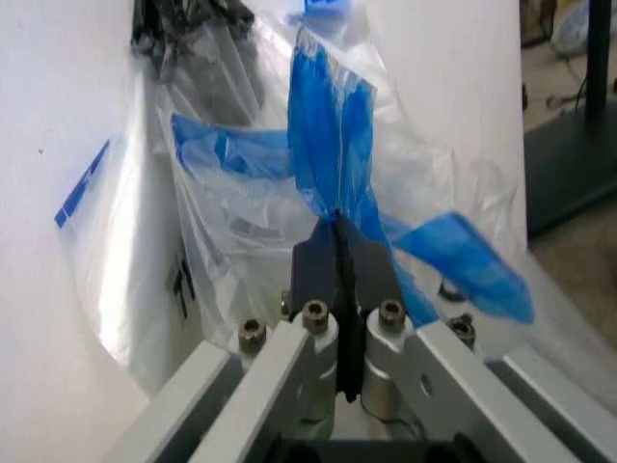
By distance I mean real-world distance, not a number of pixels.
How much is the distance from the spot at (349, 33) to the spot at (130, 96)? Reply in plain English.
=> distance from the spot at (349, 33) to the spot at (130, 96) is roughly 20.1 centimetres
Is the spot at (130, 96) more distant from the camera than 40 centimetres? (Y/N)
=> N
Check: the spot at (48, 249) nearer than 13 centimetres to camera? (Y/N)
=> N
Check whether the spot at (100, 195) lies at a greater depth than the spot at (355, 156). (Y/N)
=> Y
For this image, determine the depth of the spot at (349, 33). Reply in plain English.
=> The distance between the lens and the spot at (349, 33) is 30.5 centimetres.
